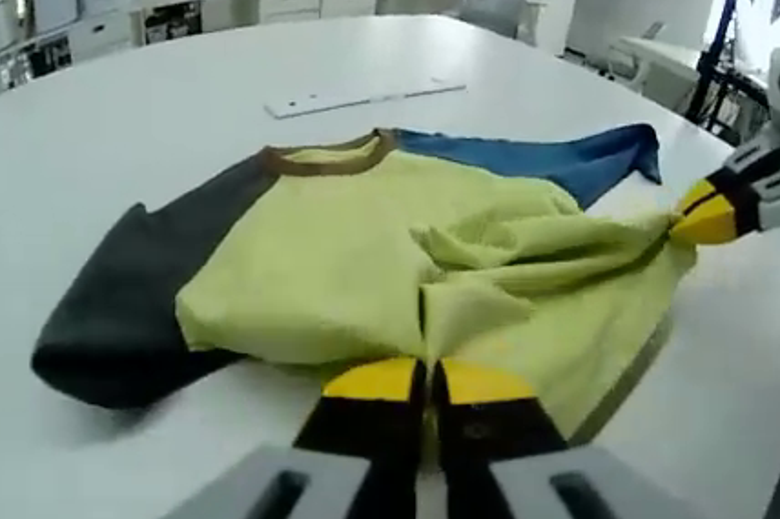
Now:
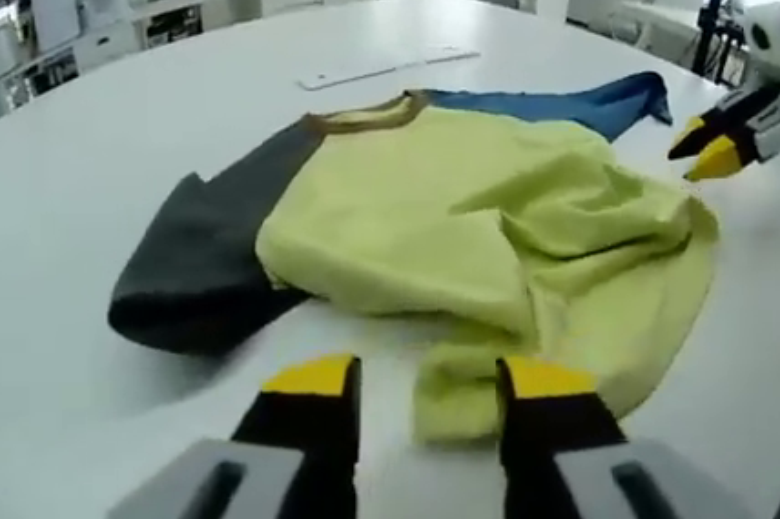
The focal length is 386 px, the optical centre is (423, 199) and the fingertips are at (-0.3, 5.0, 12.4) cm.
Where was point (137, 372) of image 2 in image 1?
[61, 416]
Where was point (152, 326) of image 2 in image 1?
[74, 378]
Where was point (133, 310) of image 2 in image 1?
[56, 361]
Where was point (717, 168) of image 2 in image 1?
[707, 234]
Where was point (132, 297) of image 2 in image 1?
[56, 348]
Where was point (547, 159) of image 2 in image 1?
[514, 221]
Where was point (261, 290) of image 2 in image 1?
[186, 347]
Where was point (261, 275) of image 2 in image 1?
[180, 336]
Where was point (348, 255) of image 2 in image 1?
[287, 313]
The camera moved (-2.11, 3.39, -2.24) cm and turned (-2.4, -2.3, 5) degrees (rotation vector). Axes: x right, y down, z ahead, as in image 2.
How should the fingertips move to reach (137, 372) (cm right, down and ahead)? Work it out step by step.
In image 1: (61, 416)
Lens distortion: too large to triangulate
Depth ≈ 15.1 cm
Right of the camera ≈ -15.6 cm
Down from the camera ≈ 9.5 cm
Offset = (right, down, depth) - fingertips = (-15.6, 9.5, 15.1) - (-0.3, 5.0, 12.4) = (-15.3, 4.5, 2.7) cm
Between the fingers? no
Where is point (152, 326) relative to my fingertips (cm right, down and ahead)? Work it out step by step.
In image 1: (74, 378)
Lens distortion: too large to triangulate
Depth ≈ 14.4 cm
Right of the camera ≈ -13.1 cm
Down from the camera ≈ 6.2 cm
Offset = (right, down, depth) - fingertips = (-13.1, 6.2, 14.4) - (-0.3, 5.0, 12.4) = (-12.8, 1.2, 2.0) cm
Between the fingers? no
